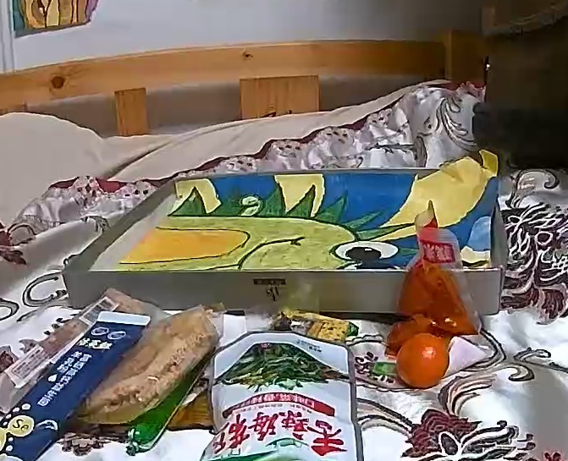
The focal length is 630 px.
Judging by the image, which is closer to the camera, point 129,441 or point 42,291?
point 129,441

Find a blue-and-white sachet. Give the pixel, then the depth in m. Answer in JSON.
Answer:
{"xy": [41, 403], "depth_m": 0.352}

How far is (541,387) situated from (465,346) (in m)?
0.069

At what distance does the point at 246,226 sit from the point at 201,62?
392mm

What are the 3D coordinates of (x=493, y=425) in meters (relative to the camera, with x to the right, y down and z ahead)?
(0.115, 0.103, 0.320)

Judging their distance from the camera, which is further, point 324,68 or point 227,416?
point 324,68

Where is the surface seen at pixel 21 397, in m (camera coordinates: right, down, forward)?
(-0.170, 0.103, 0.374)

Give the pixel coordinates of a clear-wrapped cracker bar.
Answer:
(156, 353)

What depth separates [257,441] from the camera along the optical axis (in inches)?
11.94

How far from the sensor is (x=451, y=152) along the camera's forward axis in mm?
697

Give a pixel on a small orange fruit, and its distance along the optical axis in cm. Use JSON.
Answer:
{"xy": [423, 360], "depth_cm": 37.2}

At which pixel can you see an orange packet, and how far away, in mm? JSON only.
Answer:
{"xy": [427, 286], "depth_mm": 407}

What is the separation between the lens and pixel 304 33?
3.290 ft

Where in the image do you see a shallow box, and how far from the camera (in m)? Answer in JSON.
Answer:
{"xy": [282, 282], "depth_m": 0.459}

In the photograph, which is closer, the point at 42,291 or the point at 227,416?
the point at 227,416

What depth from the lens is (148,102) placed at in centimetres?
94.2

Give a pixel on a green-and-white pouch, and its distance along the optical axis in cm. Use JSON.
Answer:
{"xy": [282, 439], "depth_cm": 30.0}

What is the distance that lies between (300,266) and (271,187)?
17.7 cm

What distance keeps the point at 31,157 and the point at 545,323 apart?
0.691m

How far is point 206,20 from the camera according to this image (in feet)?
3.205

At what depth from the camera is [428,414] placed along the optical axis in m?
0.333

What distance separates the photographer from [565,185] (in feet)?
1.972

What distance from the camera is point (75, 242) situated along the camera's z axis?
0.673 m
